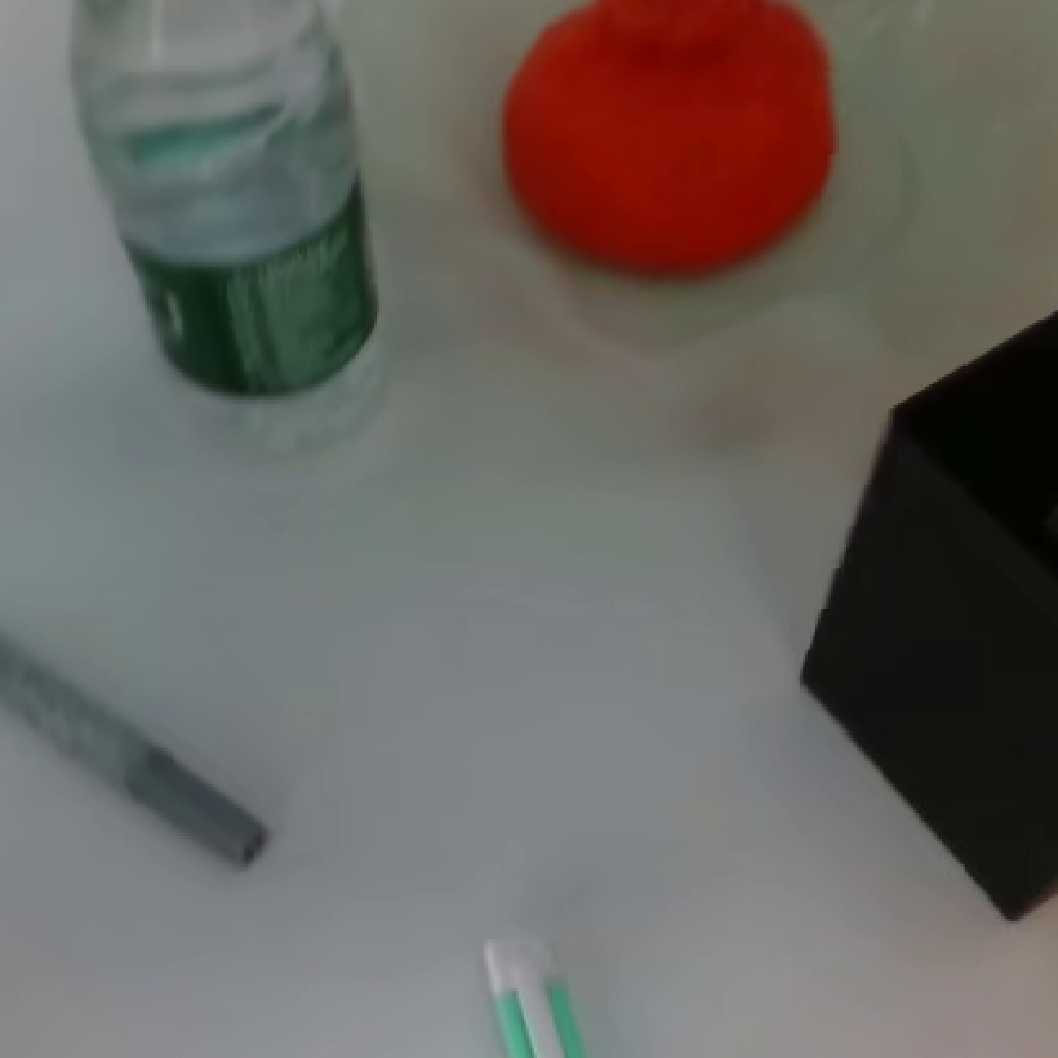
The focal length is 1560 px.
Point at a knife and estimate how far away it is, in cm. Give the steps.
Pixel: (78, 726)
Edges: (63, 753), (99, 702)
Span in the image = √((99 − 63)² + (753 − 702)²) = 62 px
Physical span ≈ 1.4 cm
Distance from the camera = focal length × physical span ÷ span in the image = 1560 × 1.4 ÷ 62 = 35.2 cm
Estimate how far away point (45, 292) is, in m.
0.451
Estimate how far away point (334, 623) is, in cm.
38.7
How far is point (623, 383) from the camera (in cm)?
41.4
